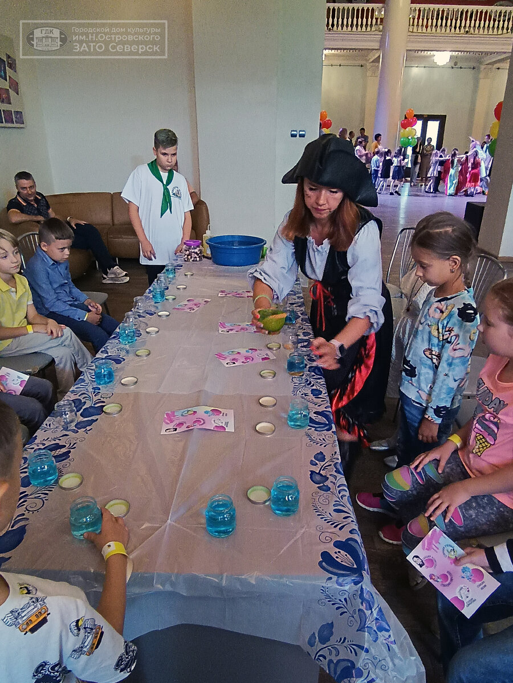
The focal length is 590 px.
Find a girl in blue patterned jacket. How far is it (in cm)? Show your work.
Location: (433, 348)
Endpoints: (397, 542), (457, 219)
Size in the image = sqrt((457 - 397)^2 + (542 - 219)^2) = 329 px
Actual size: about 114.5 cm
Depth = focal length * actual size / size in the image = 590 * 114.5 / 329 = 205.3 cm
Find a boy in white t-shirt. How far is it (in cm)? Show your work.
Location: (159, 205)
Endpoints: (151, 283), (161, 128)
Size in the image = sqrt((161 - 151)^2 + (283 - 128)^2) = 155 px
Actual size: about 92.2 cm
Depth = focal length * actual size / size in the image = 590 * 92.2 / 155 = 351.0 cm
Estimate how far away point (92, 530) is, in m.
1.35
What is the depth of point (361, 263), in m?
2.02
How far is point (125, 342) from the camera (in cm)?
215.6
